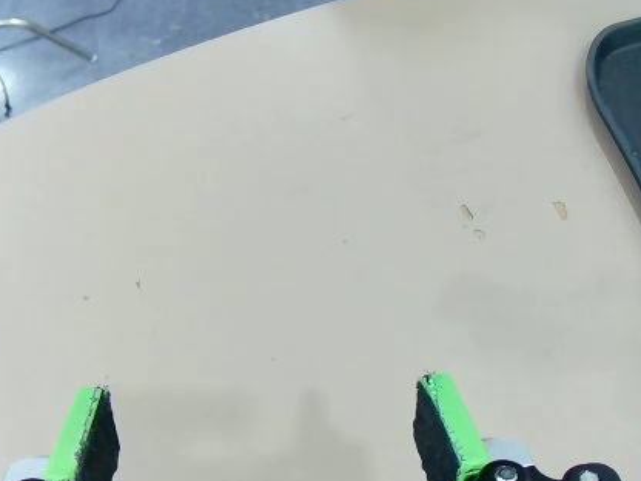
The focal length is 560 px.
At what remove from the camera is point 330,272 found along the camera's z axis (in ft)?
0.997

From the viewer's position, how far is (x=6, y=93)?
135.4 cm

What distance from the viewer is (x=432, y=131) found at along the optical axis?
0.326 meters

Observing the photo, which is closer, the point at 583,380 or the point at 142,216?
the point at 583,380

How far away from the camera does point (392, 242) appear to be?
308mm

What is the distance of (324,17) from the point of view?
35.2 cm

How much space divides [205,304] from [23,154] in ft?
0.534

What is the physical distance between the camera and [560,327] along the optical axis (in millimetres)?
291

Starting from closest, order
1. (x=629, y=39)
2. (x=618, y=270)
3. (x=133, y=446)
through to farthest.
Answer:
(x=133, y=446)
(x=618, y=270)
(x=629, y=39)

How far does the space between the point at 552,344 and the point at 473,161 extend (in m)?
0.115

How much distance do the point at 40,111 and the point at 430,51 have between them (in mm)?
261

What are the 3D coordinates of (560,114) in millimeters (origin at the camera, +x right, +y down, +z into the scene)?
(153, -79, 328)

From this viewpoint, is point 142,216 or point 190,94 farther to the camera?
point 190,94

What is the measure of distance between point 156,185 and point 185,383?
117mm

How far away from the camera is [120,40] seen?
1384 millimetres

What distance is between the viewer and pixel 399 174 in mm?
319

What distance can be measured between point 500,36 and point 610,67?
0.081m

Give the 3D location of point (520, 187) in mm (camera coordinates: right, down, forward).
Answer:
(118, -31, 315)

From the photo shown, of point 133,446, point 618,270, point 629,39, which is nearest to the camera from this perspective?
point 133,446

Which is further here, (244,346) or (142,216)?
(142,216)

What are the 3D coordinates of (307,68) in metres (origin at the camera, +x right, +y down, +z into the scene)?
(-0.008, -0.108, 0.341)

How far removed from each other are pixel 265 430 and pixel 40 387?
13.3 cm

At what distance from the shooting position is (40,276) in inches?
12.02
